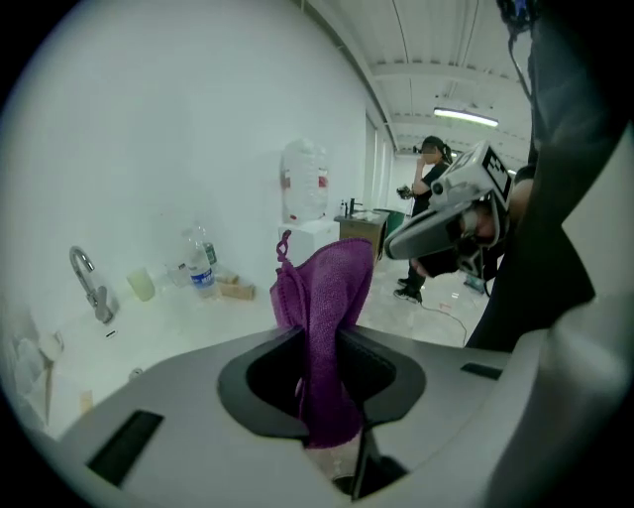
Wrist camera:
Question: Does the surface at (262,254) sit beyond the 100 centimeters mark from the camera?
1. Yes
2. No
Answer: 2

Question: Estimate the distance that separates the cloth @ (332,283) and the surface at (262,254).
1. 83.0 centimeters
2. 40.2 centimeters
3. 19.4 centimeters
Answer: 1

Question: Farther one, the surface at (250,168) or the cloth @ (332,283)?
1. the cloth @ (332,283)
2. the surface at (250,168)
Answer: 2

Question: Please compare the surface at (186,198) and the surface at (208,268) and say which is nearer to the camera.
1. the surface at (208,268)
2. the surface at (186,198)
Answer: 1

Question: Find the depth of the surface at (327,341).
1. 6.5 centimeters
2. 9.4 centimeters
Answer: 2

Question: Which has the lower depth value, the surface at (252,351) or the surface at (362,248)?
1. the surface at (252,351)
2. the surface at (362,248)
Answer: 1

